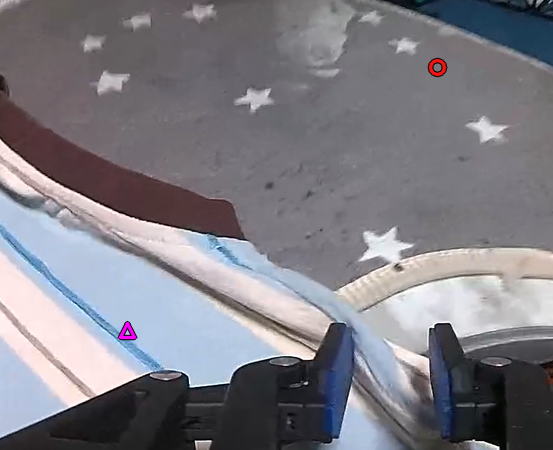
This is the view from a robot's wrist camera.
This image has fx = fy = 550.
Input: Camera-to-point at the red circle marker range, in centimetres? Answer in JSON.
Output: {"answer_cm": 35.7}
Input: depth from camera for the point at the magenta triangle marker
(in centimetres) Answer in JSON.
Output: {"answer_cm": 19.0}
